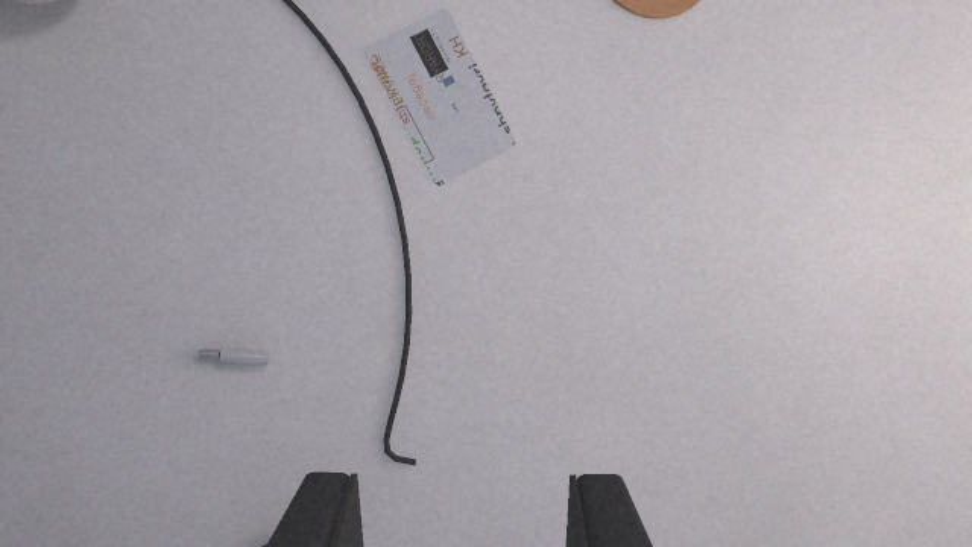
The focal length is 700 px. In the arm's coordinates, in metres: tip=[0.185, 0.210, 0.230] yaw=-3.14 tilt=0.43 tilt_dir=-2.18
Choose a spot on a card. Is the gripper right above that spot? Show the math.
Card: pixel (441, 96)
Going straight down, the gripper lands at: (355, 329)
Offset right in the image ≈ 0.047 m
Offset up in the image ≈ 0.131 m
Image right, in the arm's axes = (cos(yaw), sin(yaw)) = (cos(-3.14), sin(-3.14)) = (-1.000, -0.002)
Image up, in the arm's axes = (-sin(yaw), cos(yaw)) = (0.002, -1.000)
Move = offset right * image right + offset up * image up = 0.047 * (-1.000, -0.002) + 0.131 * (0.002, -1.000) = (-0.047, -0.131) m
Target = tip + move = (0.185, 0.210) + (-0.047, -0.131) = (0.138, 0.079) m
Distance to move = sqrt((-0.047)^2 + (-0.131)^2) = 0.139 m
Lined up (within 0.02 m)? 0.139 >= 0.02, so no
